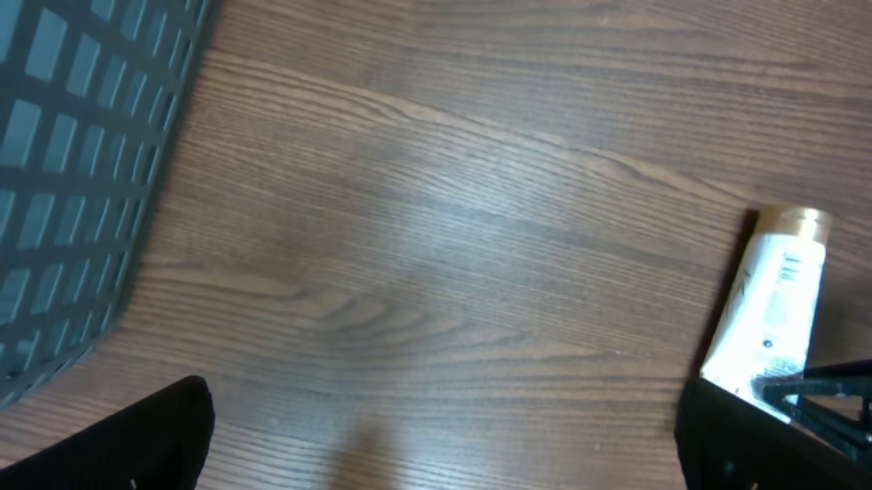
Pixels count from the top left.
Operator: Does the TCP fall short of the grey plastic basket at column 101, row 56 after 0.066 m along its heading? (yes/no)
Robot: yes
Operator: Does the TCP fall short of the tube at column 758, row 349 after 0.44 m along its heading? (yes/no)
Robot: no
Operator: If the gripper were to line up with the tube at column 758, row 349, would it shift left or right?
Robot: right
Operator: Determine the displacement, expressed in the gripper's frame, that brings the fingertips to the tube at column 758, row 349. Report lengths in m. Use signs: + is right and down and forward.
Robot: [0.254, 0.153, 0.206]
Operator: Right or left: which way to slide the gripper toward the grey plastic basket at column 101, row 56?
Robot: left
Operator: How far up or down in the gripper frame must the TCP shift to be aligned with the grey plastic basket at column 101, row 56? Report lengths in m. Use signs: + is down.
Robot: -0.062
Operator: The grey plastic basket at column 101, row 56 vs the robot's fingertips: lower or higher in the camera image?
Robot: higher
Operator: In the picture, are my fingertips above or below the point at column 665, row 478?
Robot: above
